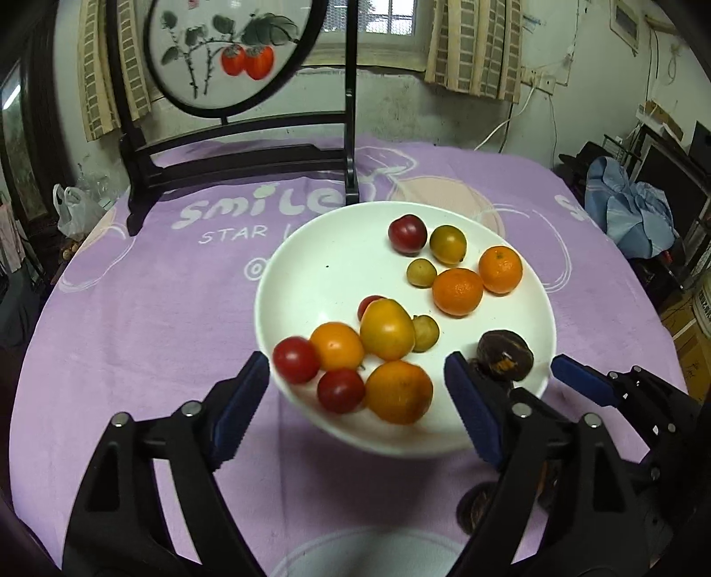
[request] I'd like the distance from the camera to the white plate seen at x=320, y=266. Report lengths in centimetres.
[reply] 26.3
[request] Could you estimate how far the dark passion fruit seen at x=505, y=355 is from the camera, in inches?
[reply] 5.8
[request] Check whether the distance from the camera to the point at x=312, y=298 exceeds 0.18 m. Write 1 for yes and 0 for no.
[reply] 1
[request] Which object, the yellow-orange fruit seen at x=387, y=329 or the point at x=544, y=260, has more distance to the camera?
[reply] point at x=544, y=260
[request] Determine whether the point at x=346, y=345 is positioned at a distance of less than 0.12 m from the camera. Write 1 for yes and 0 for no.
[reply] 0
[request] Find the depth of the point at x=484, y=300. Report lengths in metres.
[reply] 0.243
